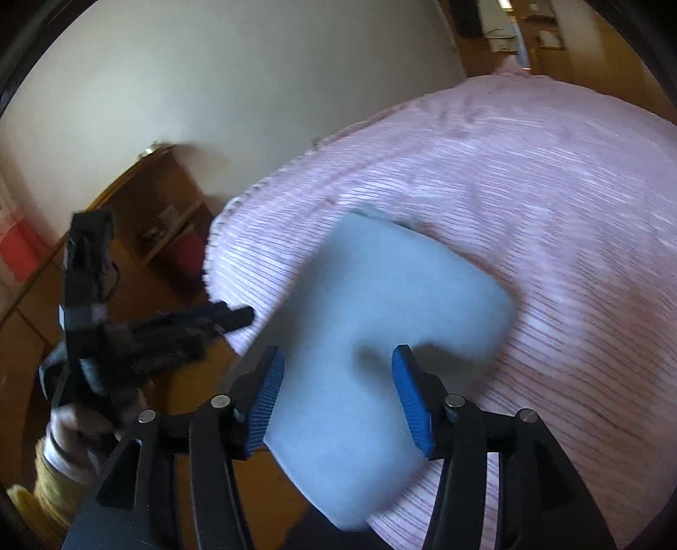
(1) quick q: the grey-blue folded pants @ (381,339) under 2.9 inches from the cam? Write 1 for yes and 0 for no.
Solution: 0
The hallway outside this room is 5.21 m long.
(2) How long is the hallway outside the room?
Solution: The hallway outside the room is 5.21 m long.
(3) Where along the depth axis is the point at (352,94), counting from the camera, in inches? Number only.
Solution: 61.1
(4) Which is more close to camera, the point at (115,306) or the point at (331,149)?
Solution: point at (331,149)
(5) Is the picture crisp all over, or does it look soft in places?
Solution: Soft and blurry in places
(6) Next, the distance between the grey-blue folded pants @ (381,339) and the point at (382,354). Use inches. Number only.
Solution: 0.4
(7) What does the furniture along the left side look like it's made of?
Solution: Brown wood
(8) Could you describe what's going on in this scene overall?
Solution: A black gripper with blue finger pads is reaching toward a grey-blue piece of folded cloth on a bed with a pink striped cover. On the left, a hand in a yellow sleeve holds another black gripper-like device. Wooden furniture and a pale wall are in the background.
